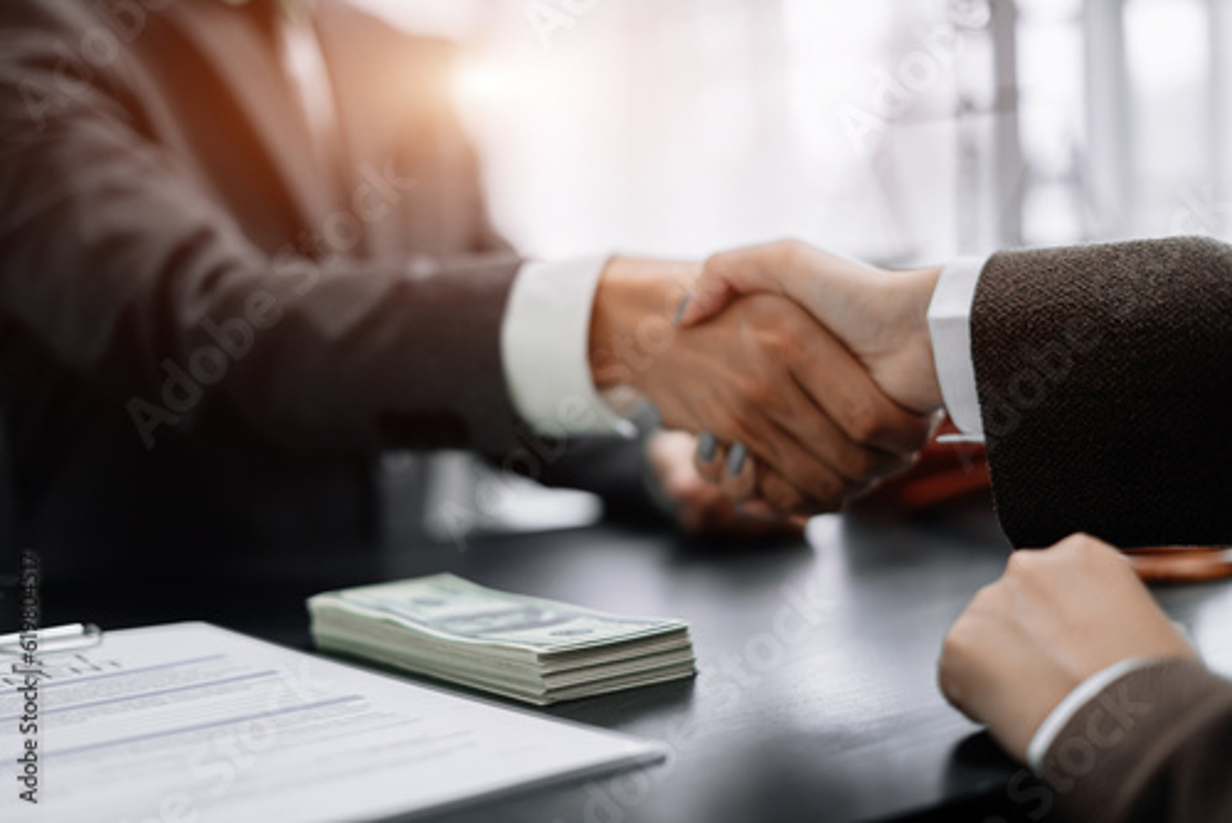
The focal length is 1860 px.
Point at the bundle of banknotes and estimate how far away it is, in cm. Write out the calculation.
Pixel: (501, 639)
Endpoints: (309, 609), (693, 664)
Size in the image = √((693 − 309)² + (664 − 609)²) = 388 px
True size ≈ 13.7 cm
Distance from the camera = focal length × true size ÷ size in the image = 1860 × 13.7 ÷ 388 = 65.7 cm
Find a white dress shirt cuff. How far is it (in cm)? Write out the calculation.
Pixel: (555, 351)
Endpoints: (543, 264), (567, 434)
Size in the image = √((567 − 543)² + (434 − 264)²) = 172 px
True size ≈ 8.2 cm
Distance from the camera = focal length × true size ÷ size in the image = 1860 × 8.2 ÷ 172 = 88.7 cm
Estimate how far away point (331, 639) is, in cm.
70.8
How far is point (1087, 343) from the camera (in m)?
0.68
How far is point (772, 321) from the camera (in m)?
0.86
